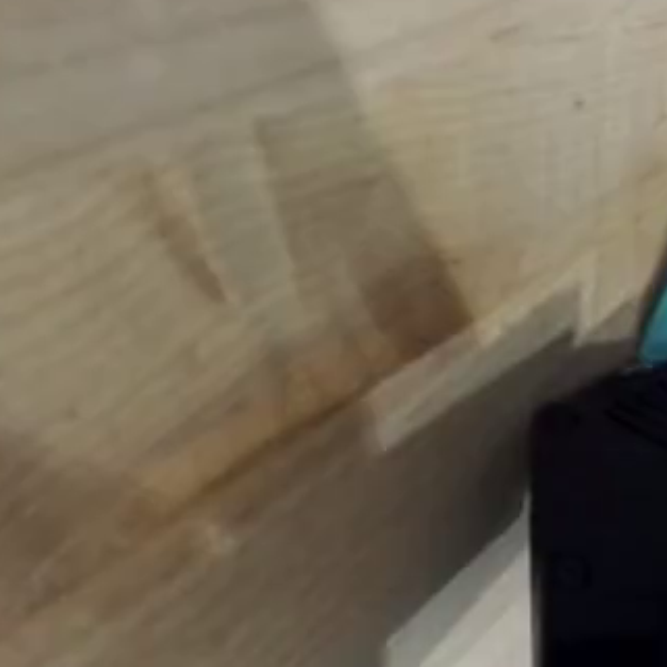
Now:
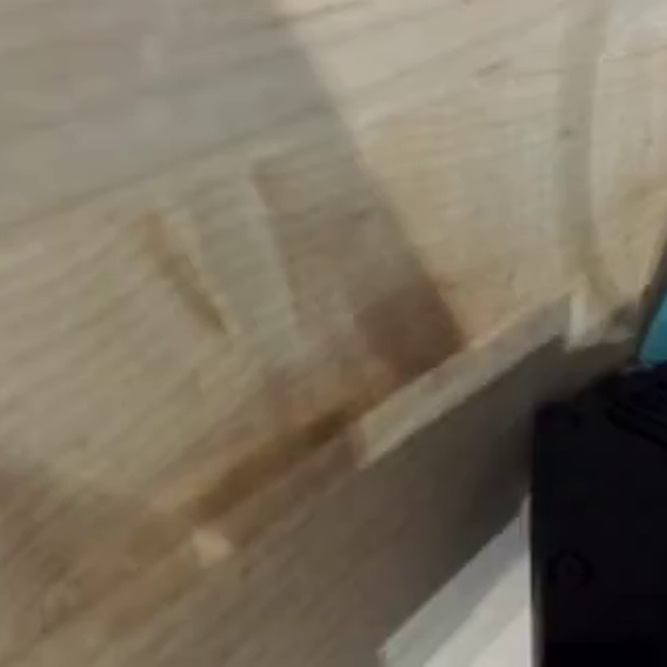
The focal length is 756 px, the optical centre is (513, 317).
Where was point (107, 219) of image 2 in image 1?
[99, 175]
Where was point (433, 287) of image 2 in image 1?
[439, 261]
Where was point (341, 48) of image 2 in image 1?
[350, 3]
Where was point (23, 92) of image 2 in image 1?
[9, 33]
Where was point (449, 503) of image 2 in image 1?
[451, 485]
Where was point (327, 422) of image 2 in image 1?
[327, 399]
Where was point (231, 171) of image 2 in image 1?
[232, 129]
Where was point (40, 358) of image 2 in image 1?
[27, 322]
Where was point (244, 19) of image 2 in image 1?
out of view
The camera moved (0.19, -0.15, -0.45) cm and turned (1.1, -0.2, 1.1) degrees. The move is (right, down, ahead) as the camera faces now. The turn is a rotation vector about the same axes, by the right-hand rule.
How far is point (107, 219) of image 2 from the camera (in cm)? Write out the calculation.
Same point in image 1: (99, 175)
Lens distortion: small
Corrected for the turn = (99, 175) rotated by (-1.1, 0.2, -1.1) degrees = (101, 198)
Disparity in y = 198 - 219 = -21 px
Pixels from centre = 198 - 317 = -119 px
Depth = (focal length × move down - pixels from centre × move ahead) / disparity = (756 × (-0.15) - (-119) × (-0.45)) / (-21) = (-113.4 - 53.55) / (-21) = -166.95 / (-21) = 7.9 cm
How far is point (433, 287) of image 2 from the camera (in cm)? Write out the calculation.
Same point in image 1: (439, 261)
Lens distortion: small
Corrected for the turn = (439, 261) rotated by (-1.1, 0.2, -1.1) degrees = (441, 277)
Disparity in y = 277 - 287 = -10 px
Pixels from centre = 277 - 317 = -40 px
Depth = (focal length × move down - pixels from centre × move ahead) / disparity = (756 × (-0.15) - (-40) × (-0.45)) / (-10) = (-113.4 - 18) / (-10) = -131.4 / (-10) = 13.1 cm
